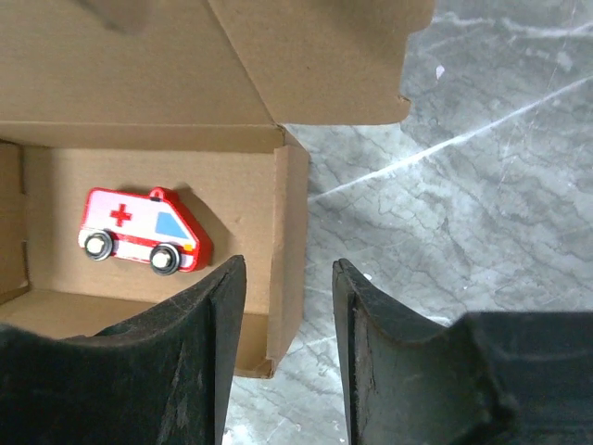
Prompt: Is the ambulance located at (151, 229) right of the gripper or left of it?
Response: Left, I think.

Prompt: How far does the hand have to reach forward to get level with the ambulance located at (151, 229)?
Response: Approx. 0.034 m.

